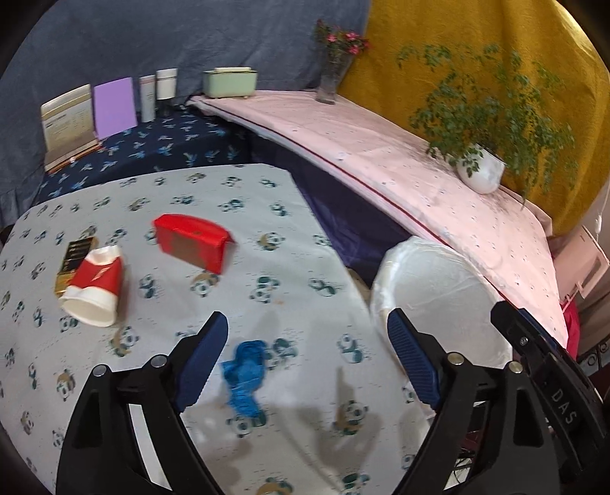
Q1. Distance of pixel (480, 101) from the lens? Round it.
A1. 45cm.

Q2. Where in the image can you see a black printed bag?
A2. No black printed bag visible.

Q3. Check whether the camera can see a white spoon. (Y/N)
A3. N.

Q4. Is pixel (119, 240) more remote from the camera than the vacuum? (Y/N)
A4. No vacuum in this image.

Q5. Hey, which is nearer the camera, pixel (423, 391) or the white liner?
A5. Pixel (423, 391).

